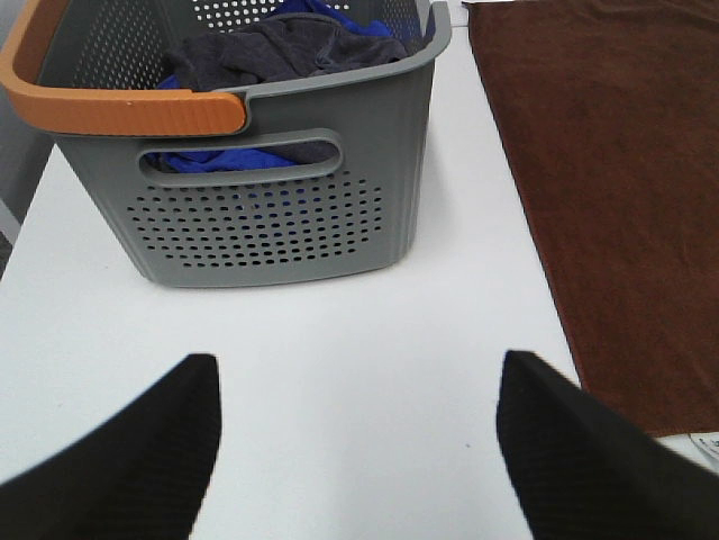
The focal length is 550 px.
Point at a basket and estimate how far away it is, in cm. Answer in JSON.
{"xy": [81, 70], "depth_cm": 40.1}
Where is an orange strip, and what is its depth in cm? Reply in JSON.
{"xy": [171, 113], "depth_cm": 29.3}
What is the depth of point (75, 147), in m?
0.33
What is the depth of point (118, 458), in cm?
7.7
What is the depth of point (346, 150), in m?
0.34
